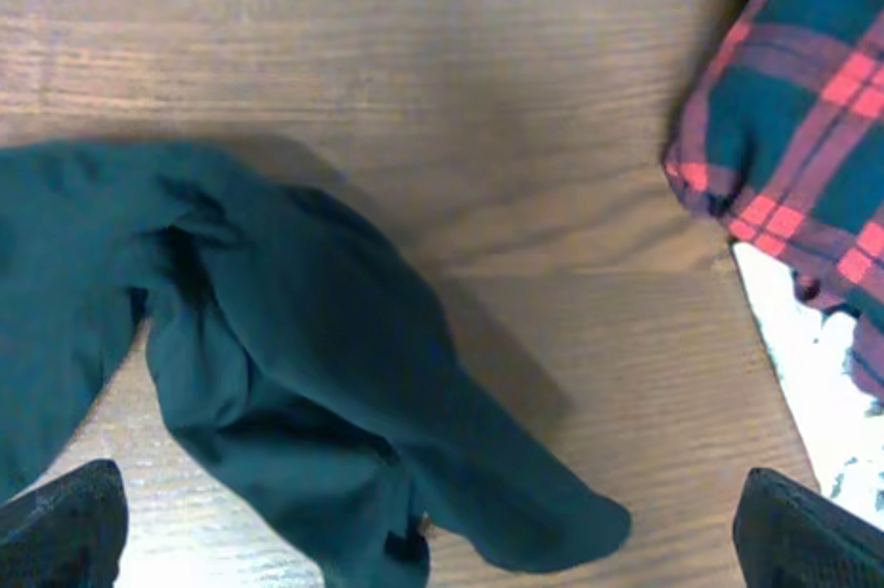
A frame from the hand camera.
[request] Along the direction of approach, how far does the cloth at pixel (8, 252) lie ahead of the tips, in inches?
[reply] Approx. 6.5in.
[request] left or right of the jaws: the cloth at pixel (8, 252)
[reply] I'm going with left.
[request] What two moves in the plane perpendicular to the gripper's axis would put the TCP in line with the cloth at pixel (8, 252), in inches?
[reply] Move the gripper 6.9in to the left and 0.8in down.
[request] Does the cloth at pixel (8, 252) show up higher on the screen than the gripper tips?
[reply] Yes.
